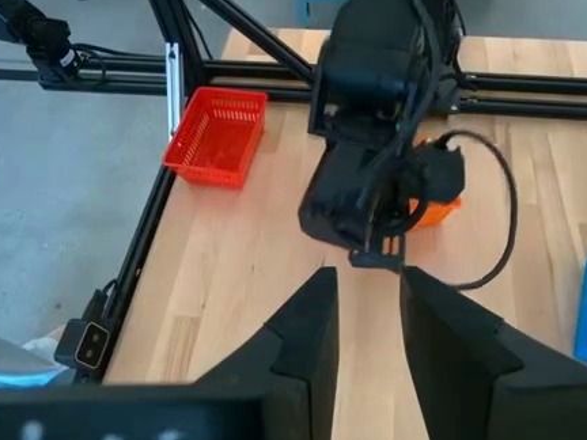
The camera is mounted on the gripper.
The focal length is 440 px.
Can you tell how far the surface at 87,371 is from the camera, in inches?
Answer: 20.5 inches
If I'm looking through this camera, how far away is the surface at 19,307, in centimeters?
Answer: 153.1 centimeters
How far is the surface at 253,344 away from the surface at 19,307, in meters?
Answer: 1.741 meters
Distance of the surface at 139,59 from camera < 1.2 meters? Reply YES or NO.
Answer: YES
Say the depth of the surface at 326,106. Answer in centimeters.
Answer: 33.4 centimeters
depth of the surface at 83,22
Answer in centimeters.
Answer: 251.2 centimeters
